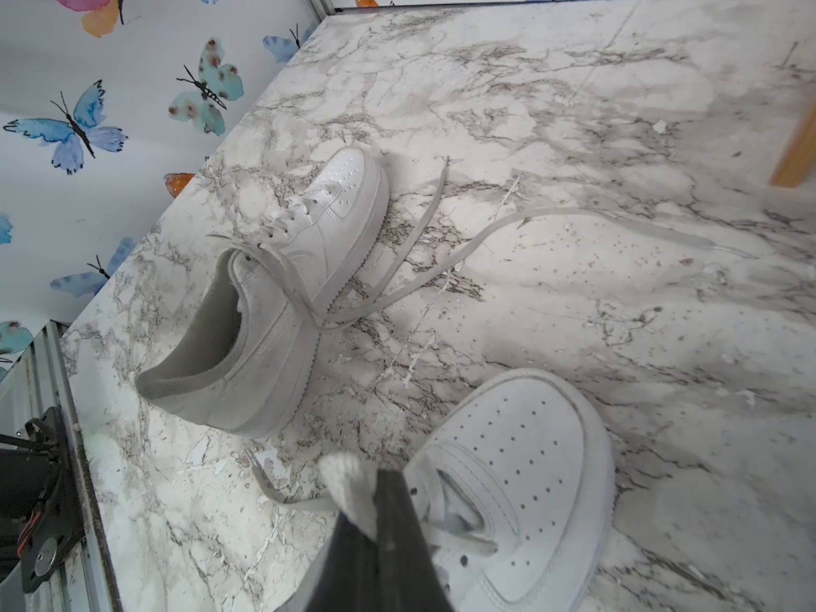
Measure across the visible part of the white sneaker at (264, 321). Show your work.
Actual size ≈ 26.0 cm
Endpoints: (198, 423), (371, 157)
Size in the image = √((371 - 198)² + (423 - 157)²) = 317 px
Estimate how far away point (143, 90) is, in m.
0.574
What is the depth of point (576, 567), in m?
0.161
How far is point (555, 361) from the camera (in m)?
0.235
